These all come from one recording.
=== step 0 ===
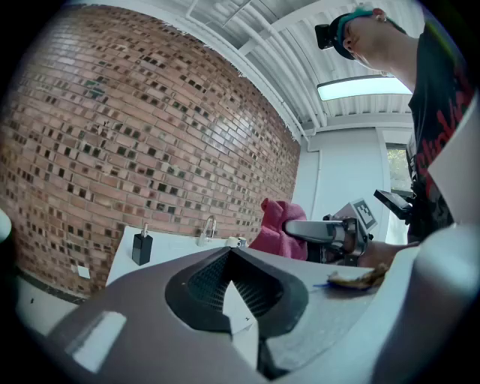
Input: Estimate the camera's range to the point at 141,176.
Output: That's 0.551 meters.
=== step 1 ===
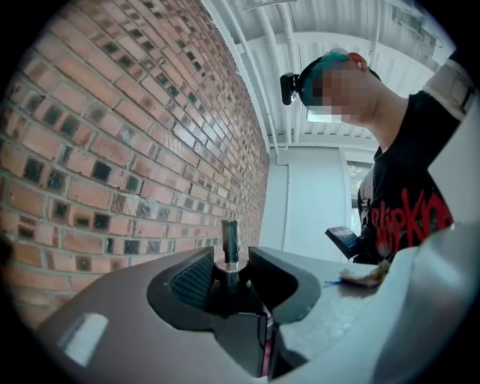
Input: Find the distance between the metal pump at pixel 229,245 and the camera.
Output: Looks like 0.093 meters.
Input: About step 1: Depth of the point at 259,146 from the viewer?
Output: 1.433 meters from the camera.
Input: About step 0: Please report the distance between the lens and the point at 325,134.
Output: The camera is 1.645 meters from the point at 325,134.
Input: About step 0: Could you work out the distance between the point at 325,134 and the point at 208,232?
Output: Roughly 2.351 meters.
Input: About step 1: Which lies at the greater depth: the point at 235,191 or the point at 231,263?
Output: the point at 235,191
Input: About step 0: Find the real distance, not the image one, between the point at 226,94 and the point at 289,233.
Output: Somewhere around 1.203 meters.
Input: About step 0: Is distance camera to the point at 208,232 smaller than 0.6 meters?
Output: no
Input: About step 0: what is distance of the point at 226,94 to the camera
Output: Close to 0.859 meters.
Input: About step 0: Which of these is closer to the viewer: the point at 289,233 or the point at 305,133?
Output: Should be the point at 289,233.
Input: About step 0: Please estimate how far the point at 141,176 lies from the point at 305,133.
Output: Just about 2.353 meters.
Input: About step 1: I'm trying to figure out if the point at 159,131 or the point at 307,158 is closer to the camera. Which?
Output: The nearer one is the point at 159,131.
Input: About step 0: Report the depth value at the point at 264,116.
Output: It's 1.221 meters away.
